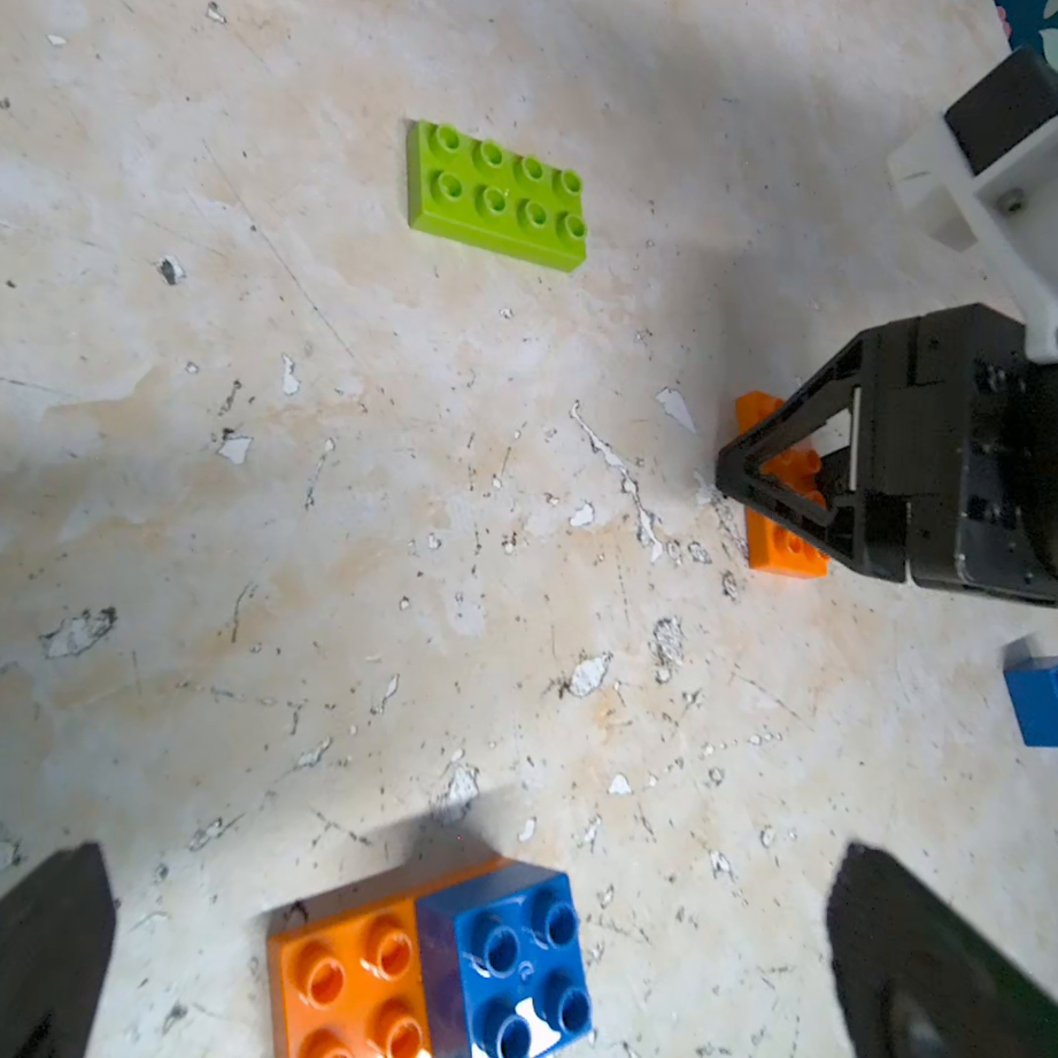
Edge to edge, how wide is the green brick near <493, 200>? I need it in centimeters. Width-wise, the green brick near <493, 200> comes in at 3.3cm.
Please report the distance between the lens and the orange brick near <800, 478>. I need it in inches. The distance between the lens and the orange brick near <800, 478> is 10.2in.
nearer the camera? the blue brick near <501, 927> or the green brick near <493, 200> Of the blue brick near <501, 927> and the green brick near <493, 200>, the camera is closer to the blue brick.
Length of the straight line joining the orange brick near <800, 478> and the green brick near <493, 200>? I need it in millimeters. The segment joining the orange brick near <800, 478> and the green brick near <493, 200> has a length of 135mm.
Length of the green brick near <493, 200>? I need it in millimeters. End to end, the green brick near <493, 200> spans about 62mm.
